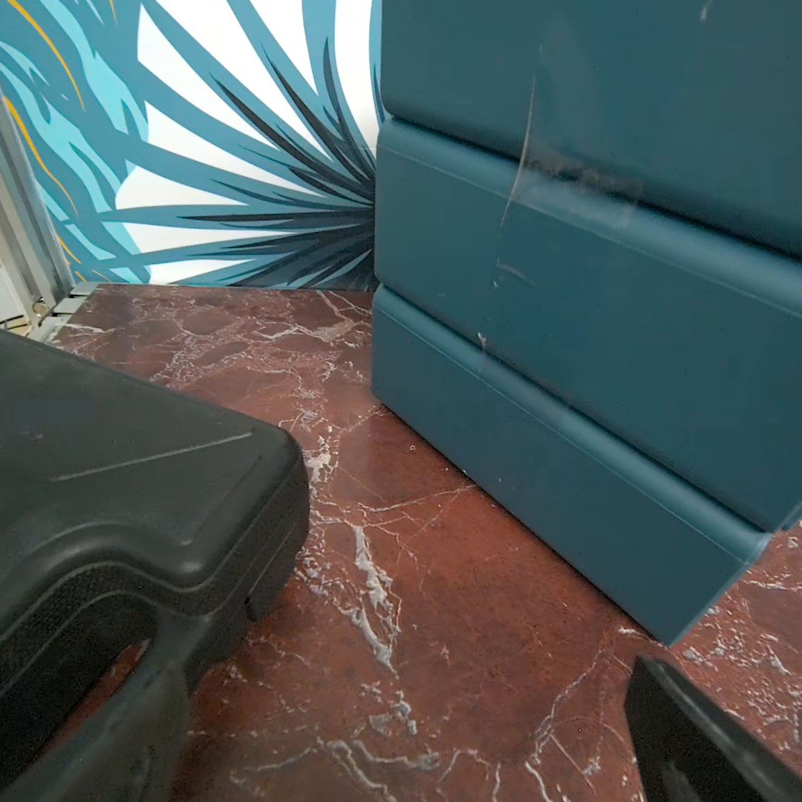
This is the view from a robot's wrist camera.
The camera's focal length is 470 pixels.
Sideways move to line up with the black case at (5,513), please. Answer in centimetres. It comes to 12.9 cm to the left.
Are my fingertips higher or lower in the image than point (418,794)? The fingertips are higher in the image.
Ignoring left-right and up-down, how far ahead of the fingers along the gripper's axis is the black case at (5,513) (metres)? About 0.059 m, forward only.
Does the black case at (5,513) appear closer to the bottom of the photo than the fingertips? No.
